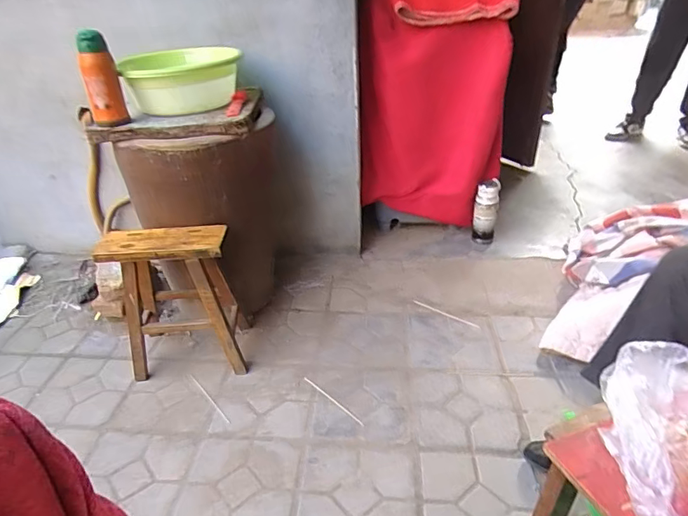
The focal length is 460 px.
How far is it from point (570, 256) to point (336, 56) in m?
0.980

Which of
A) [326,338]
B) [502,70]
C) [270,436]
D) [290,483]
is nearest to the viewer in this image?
[290,483]

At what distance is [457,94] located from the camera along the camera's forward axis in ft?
5.051

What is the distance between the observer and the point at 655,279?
88.1 centimetres

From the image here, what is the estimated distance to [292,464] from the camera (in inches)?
38.93

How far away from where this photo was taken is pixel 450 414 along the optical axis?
3.613 feet

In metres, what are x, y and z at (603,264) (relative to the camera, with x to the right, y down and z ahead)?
(0.728, 0.021, 1.336)

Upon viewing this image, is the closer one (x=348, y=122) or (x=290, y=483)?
(x=290, y=483)

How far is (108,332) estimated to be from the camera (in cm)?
138.0

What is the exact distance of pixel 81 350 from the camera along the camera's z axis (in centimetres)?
132.6

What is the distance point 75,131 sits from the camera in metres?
1.493

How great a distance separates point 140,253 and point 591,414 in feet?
3.109

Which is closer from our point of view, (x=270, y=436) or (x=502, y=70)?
(x=270, y=436)

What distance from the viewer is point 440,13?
138.5cm

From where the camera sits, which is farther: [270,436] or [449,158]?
[449,158]

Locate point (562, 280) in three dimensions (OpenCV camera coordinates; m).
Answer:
(0.691, 0.074, 1.499)

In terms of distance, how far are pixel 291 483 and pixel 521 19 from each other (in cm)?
212.1

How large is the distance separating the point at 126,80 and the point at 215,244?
44.9 cm

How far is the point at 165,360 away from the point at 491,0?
1.393 m

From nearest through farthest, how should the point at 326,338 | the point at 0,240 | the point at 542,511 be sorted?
the point at 542,511
the point at 326,338
the point at 0,240

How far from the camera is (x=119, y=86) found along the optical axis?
1.121 metres

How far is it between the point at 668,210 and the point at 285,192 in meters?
1.097

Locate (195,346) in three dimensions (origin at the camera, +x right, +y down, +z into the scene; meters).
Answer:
(-0.440, 0.261, 1.314)
